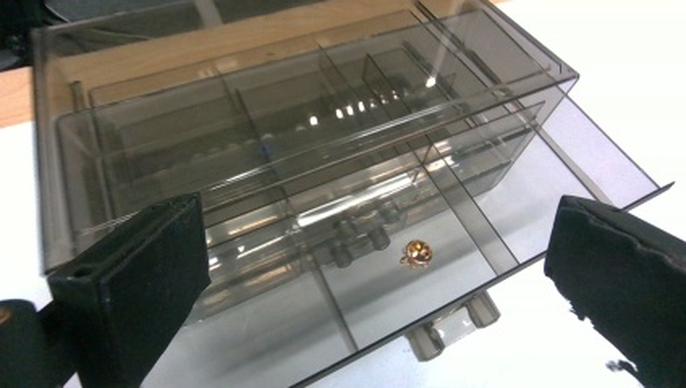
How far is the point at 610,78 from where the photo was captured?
0.336m

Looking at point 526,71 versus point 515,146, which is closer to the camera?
point 526,71

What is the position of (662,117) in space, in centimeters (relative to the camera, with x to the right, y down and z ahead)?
(28.7, -6.9, 31.3)

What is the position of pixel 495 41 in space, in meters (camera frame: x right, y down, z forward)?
(0.085, -0.086, 0.195)

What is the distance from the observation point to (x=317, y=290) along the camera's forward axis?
0.216 meters

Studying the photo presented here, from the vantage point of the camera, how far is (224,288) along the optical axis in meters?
0.187

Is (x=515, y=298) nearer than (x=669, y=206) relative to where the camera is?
Yes

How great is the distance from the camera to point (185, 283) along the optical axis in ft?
0.259

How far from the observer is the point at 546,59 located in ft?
0.579

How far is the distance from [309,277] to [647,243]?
0.179m

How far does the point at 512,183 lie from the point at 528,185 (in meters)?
0.013

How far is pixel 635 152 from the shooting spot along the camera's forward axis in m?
0.290

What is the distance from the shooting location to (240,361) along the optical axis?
0.633 ft

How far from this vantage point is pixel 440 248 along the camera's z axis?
9.24 inches

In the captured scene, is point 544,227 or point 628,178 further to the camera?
point 544,227

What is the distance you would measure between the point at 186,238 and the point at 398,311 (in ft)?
0.529

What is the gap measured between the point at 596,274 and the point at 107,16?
0.232m

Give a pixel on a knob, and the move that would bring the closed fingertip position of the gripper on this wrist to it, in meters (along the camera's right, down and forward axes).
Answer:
[427,341], offset (0.020, 0.043, 0.007)
